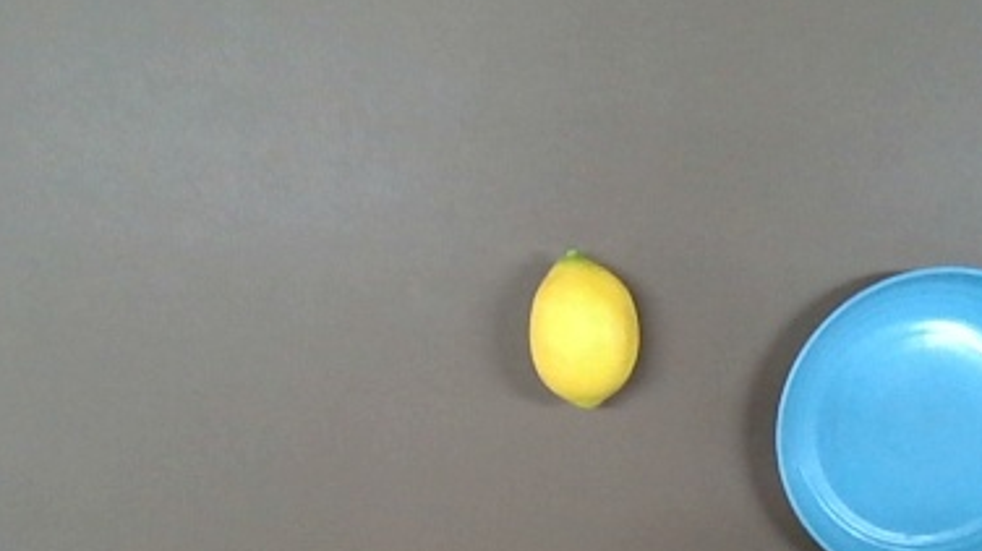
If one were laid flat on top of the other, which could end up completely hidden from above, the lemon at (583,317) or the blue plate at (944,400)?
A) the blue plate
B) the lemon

B) the lemon

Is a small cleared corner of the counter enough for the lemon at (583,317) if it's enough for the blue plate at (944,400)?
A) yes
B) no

A) yes

